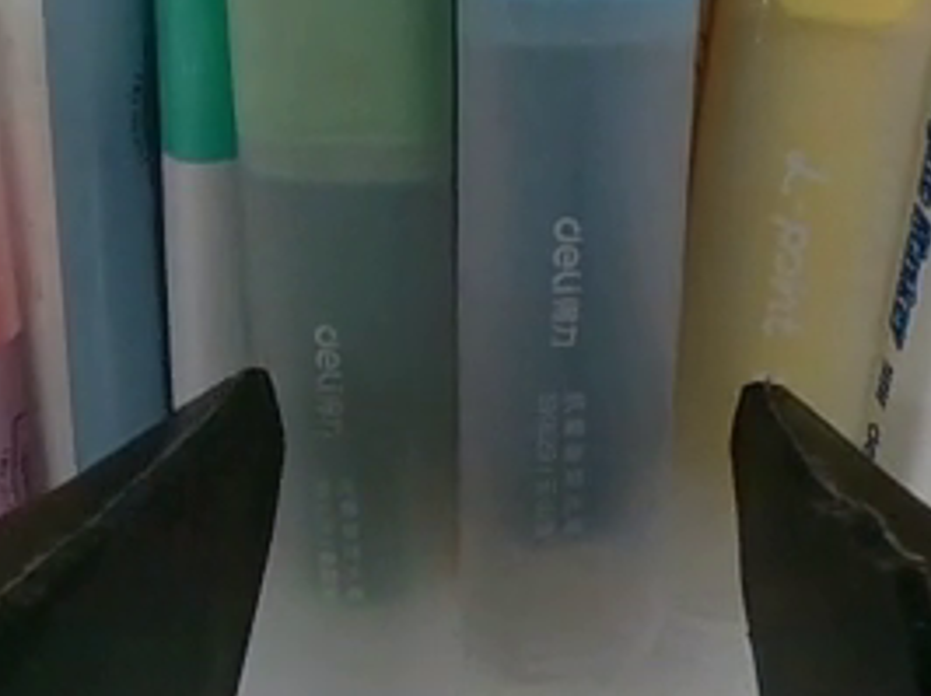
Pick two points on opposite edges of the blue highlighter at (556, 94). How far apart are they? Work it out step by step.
Actual size ≈ 2.3 cm
Opposite edges: (460, 94), (691, 94)
Size in pixels = 691 − 460 = 231 px
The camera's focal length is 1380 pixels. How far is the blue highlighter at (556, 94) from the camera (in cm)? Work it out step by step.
Depth = focal length × actual size / size in pixels = 1380 × 2.3 / 231 = 13.7 cm
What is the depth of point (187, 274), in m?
0.16
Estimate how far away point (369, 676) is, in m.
0.17
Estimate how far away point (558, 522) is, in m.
0.15
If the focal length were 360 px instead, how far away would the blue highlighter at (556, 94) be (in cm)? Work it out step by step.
Depth = focal length × actual size / size in pixels = 360 × 2.3 / 231 = 3.6 cm
